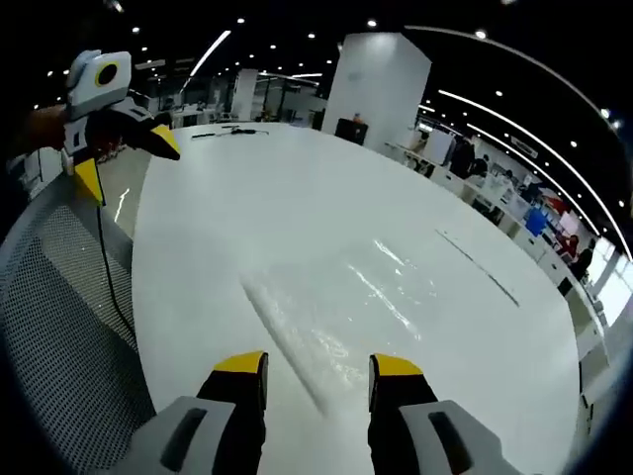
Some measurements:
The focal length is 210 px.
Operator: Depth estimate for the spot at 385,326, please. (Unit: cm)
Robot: 21.8 centimetres.
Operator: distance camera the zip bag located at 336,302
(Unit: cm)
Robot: 23.2 centimetres.
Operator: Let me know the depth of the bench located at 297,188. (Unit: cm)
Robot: 45.0 centimetres.
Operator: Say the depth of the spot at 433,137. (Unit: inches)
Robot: 70.8 inches.
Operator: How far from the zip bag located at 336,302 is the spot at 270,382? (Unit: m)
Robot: 0.116 metres.
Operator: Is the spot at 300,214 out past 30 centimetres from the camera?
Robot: Yes.
